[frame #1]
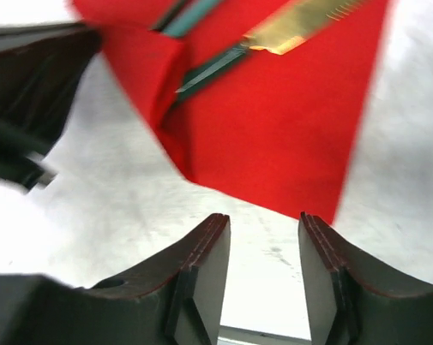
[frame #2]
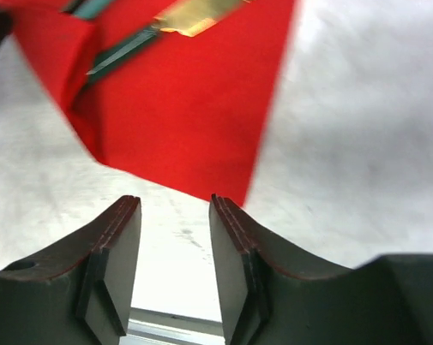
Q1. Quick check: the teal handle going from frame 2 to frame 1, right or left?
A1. right

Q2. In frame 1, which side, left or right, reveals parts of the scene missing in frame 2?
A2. left

